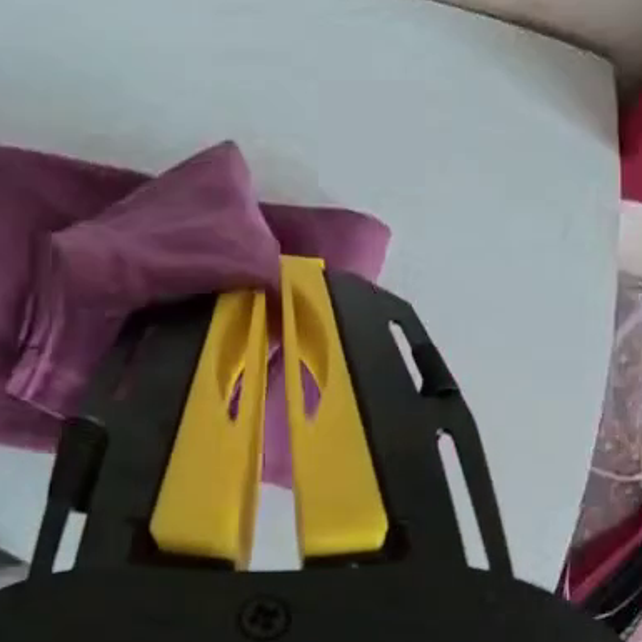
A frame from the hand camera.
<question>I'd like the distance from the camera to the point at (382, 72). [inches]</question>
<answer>about 15 in</answer>
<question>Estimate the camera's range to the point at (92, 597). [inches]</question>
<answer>about 2 in</answer>
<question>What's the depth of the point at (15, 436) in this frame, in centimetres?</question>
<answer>about 32 cm</answer>
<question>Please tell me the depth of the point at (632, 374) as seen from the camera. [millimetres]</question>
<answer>about 606 mm</answer>
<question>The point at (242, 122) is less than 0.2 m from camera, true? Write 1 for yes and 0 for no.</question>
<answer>0</answer>
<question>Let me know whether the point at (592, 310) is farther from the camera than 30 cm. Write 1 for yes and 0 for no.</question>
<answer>1</answer>
